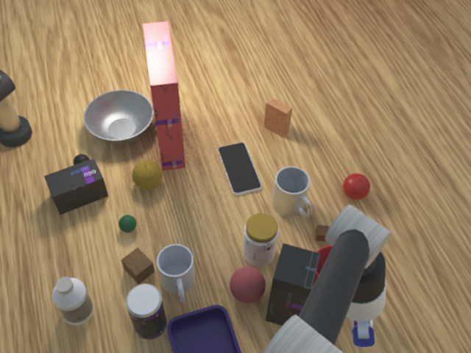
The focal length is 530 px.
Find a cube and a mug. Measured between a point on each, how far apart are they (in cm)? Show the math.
Cube: at (321, 232), depth ≈ 117.9 cm
Mug: at (176, 265), depth ≈ 114.9 cm
Difference across the image ≈ 32.5 cm
Depth difference = 117.9 - 114.9 = 3.0 cm
Total distance = √(difference across the image² + depth difference²) = √(32.5² + 3.0²) = 32.6 cm
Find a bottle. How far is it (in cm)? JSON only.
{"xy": [73, 301], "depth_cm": 99.8}
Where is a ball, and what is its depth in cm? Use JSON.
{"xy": [127, 223], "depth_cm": 117.0}
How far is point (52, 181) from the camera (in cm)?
118.9
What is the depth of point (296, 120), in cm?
141.3
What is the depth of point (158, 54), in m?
1.130
